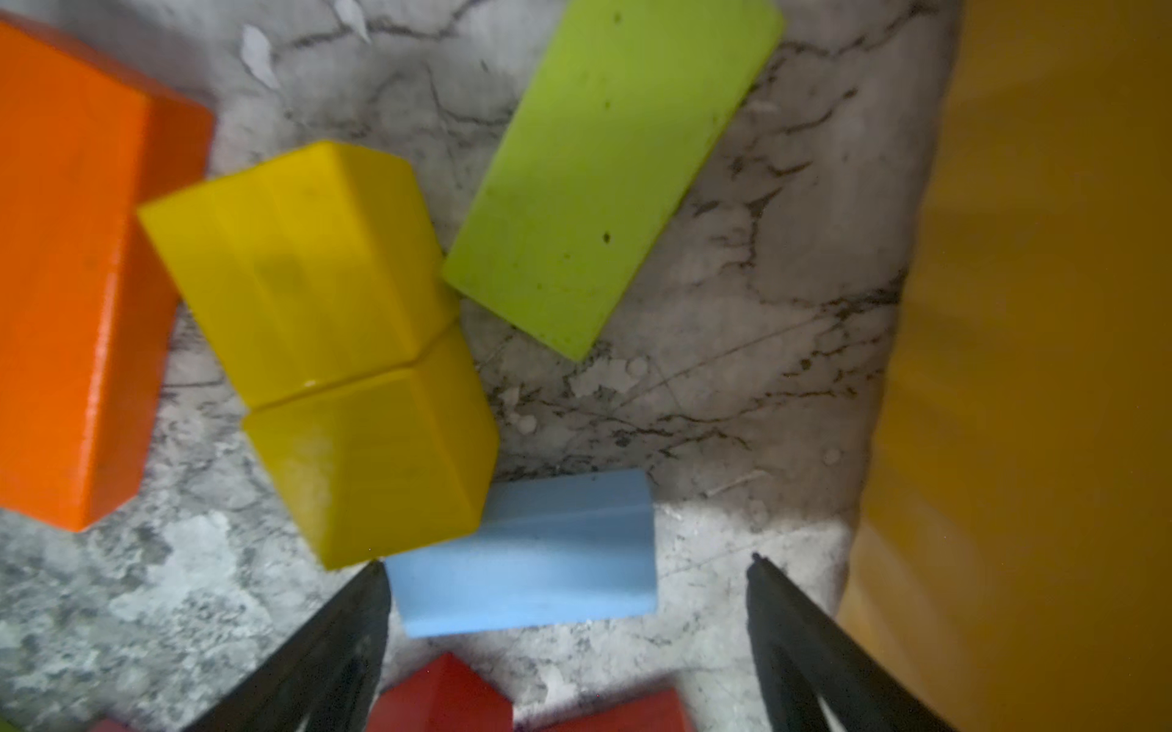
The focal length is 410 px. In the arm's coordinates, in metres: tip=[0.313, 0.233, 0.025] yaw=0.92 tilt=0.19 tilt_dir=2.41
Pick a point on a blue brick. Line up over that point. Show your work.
Blue brick: pixel (527, 557)
Going straight down, the gripper lands at: (573, 588)
Error right in the picture ≈ -0.011 m
Error up in the picture ≈ 0.009 m
Picture right, in the arm's axes = (cos(yaw), sin(yaw)) = (cos(0.92), sin(0.92)) = (0.606, 0.796)
Picture up, in the arm's axes = (-sin(yaw), cos(yaw)) = (-0.796, 0.606)
Move = error right * picture right + error up * picture up = -0.011 * (0.606, 0.796) + 0.009 * (-0.796, 0.606) = (-0.014, -0.003) m
New position = tip + move = (0.313, 0.233) + (-0.014, -0.003) = (0.299, 0.230) m
Distance to move = sqrt((-0.014)^2 + (-0.003)^2) = 0.014 m
Lined up before the move (within 0.02 m)? 0.014 < 0.02, so yes
